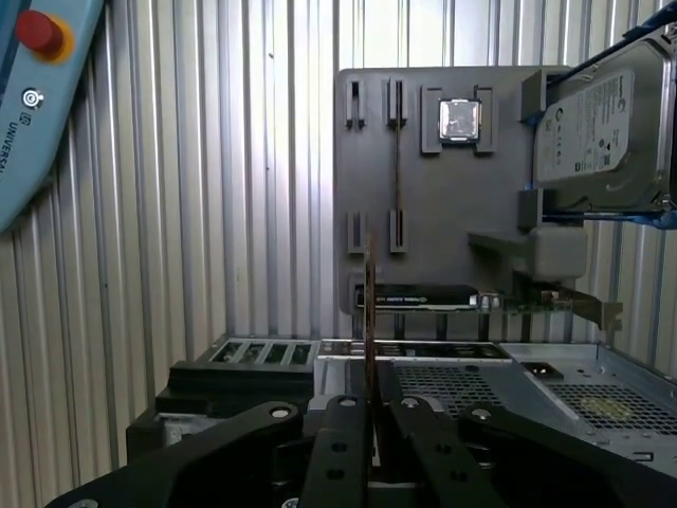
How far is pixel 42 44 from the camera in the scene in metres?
0.317

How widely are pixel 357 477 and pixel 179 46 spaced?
0.394 m

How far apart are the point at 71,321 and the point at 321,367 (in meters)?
0.252

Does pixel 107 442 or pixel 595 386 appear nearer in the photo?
pixel 595 386

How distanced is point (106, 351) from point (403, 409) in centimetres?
37.5

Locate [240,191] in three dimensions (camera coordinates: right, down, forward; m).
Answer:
(-0.089, -0.061, 0.377)

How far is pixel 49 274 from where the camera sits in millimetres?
387

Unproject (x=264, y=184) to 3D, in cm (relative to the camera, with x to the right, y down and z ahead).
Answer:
(-6.7, -6.7, 37.6)

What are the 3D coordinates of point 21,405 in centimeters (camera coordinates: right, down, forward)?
(-31.1, 14.3, 40.4)

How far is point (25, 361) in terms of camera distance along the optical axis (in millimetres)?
402

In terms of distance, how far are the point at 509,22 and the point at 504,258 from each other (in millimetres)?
205

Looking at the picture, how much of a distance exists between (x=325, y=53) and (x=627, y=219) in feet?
0.881

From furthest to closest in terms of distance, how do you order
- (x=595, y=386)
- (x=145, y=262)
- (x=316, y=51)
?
1. (x=145, y=262)
2. (x=316, y=51)
3. (x=595, y=386)

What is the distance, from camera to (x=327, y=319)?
38.8 centimetres

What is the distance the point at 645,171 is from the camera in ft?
0.761

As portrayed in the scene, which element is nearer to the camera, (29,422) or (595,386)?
(595,386)

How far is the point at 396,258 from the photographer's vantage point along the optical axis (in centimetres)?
37.4

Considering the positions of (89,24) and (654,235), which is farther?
(654,235)

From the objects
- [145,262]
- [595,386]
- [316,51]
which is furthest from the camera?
[145,262]

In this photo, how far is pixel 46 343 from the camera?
0.396 m

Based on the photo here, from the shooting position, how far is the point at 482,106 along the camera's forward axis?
0.350 m

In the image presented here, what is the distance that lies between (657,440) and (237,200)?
34.0 cm

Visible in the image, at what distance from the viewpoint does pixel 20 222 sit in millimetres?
383
